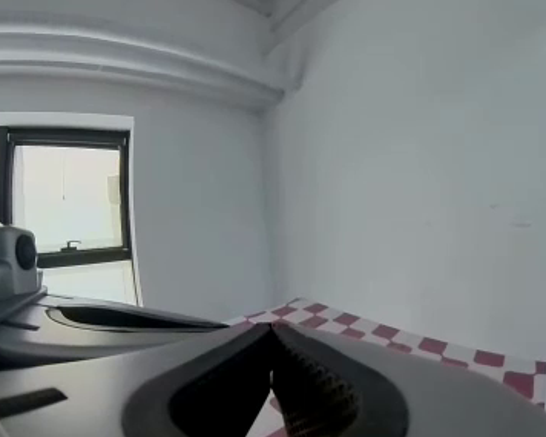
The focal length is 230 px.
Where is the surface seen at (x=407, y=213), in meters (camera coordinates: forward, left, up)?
(1.045, -0.657, 0.018)

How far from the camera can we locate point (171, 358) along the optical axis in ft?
0.215

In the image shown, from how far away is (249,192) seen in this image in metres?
1.823

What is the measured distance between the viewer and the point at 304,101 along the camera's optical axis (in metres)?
1.500

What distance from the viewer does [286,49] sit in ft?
5.211

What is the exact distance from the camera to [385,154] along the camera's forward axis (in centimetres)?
110.1

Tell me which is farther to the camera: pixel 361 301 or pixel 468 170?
pixel 361 301

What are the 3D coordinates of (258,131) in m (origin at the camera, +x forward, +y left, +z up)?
(1.883, 0.123, 0.742)

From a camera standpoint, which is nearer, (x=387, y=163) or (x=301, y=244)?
(x=387, y=163)

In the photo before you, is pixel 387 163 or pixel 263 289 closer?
pixel 387 163

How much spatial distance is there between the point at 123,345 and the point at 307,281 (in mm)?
1622

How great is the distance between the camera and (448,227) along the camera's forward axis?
89.7cm

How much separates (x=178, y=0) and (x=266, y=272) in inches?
91.97

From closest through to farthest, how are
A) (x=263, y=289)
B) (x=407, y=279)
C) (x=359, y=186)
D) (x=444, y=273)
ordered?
1. (x=444, y=273)
2. (x=407, y=279)
3. (x=359, y=186)
4. (x=263, y=289)

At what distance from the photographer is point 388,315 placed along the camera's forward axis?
1.138 m

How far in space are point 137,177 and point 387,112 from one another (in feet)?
4.898

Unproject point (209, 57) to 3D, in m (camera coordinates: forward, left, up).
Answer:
(1.132, 0.365, 0.921)

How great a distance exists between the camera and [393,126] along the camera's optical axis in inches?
41.32

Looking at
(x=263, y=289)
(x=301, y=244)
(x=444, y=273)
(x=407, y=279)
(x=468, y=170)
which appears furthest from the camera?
(x=263, y=289)

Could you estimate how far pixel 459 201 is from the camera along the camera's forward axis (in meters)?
0.851

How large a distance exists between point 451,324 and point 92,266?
217.4 centimetres

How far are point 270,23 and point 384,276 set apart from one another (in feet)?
7.820

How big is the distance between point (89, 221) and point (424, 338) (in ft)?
6.251
